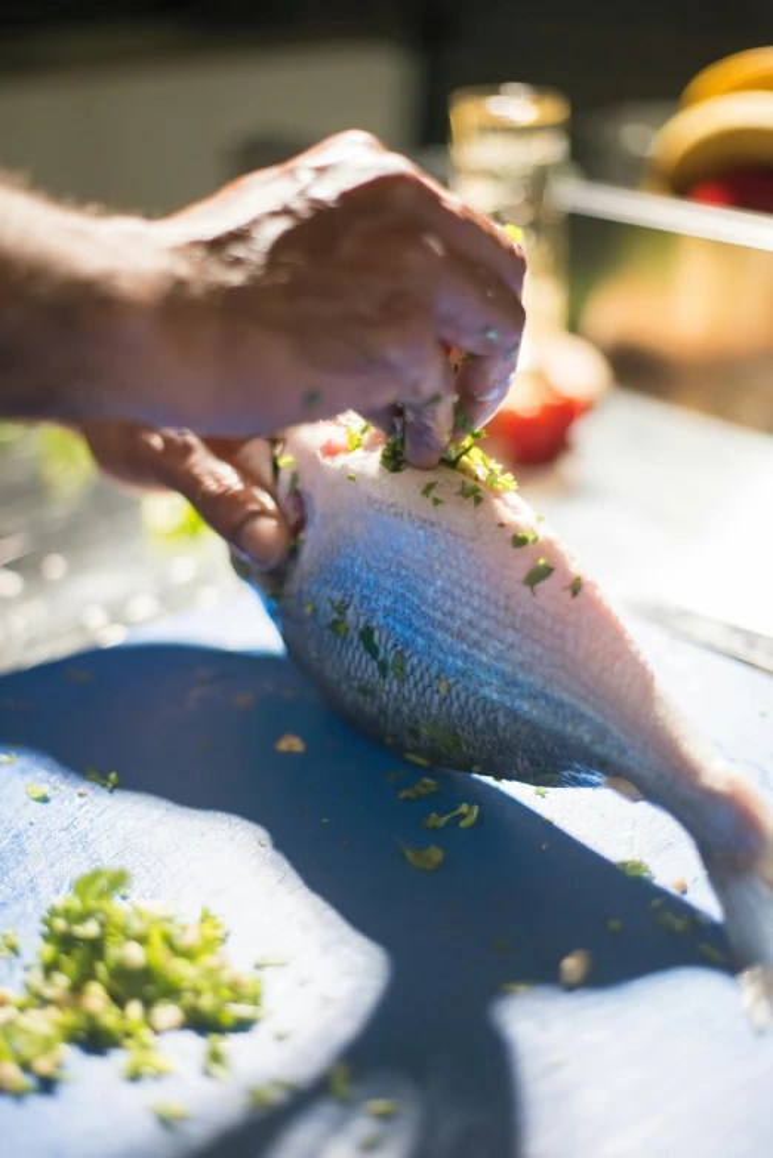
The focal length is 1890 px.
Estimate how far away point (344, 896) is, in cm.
60.1
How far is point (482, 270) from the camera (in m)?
0.550
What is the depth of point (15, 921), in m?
0.595
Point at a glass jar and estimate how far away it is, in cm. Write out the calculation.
Position in the image: (517, 184)
Endpoints: (496, 86), (553, 332)
Span in the image = √((553 - 496)² + (332 - 86)²) = 253 px
Real span ≈ 13.5 cm
Depth = focal length · real span / span in the image = 1890 · 13.5 / 253 = 100.8 cm
